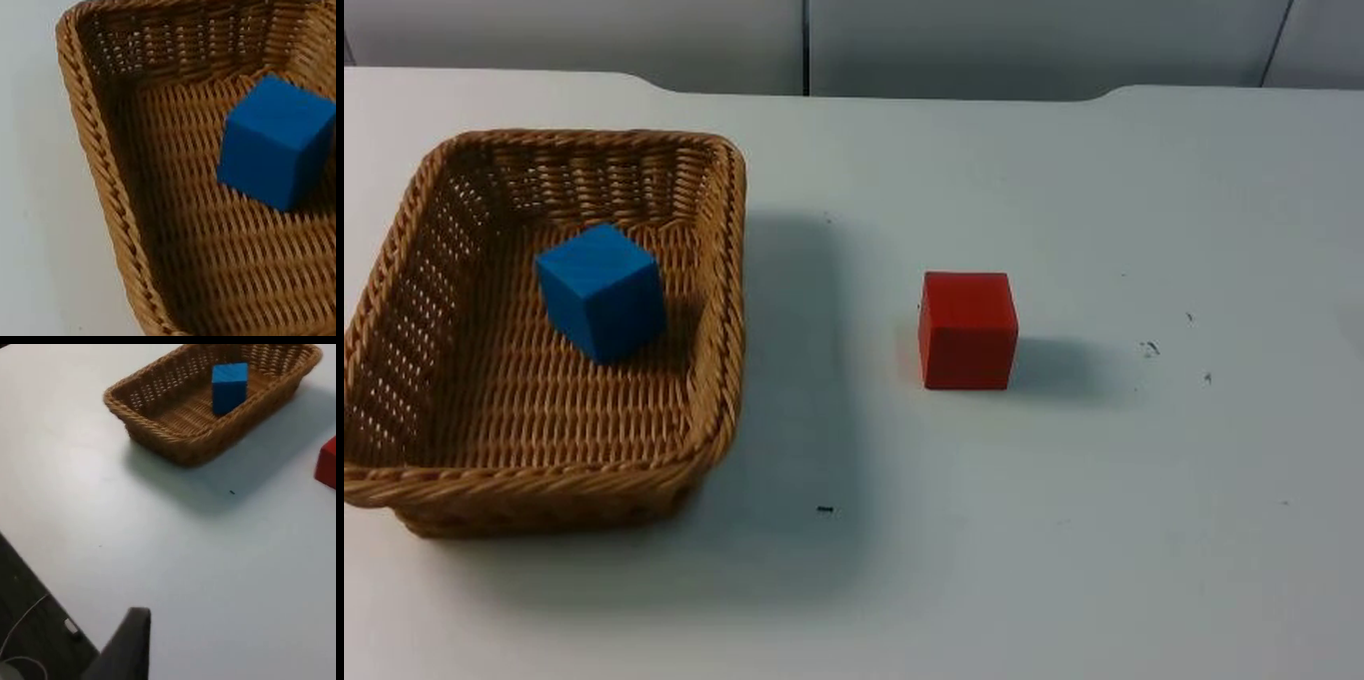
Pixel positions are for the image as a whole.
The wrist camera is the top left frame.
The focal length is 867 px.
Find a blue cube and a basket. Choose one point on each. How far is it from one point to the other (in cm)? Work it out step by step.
Blue cube: at (278, 141), depth ~ 48.9 cm
Basket: at (95, 166), depth ~ 47.9 cm
Gap in the image plane ~ 10.4 cm
Depth gap = 48.9 - 47.9 = 1.0 cm
Total distance = sqrt(gap in the image plane**2 + depth gap**2) = sqrt(10.4**2 + 1.0**2) = 10.4 cm
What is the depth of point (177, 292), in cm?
48.7
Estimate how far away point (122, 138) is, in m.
0.572
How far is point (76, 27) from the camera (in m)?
0.559
